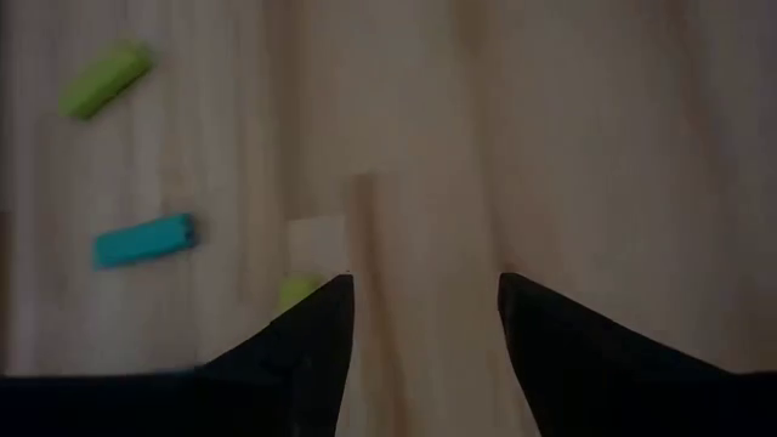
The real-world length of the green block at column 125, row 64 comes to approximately 3 inches.
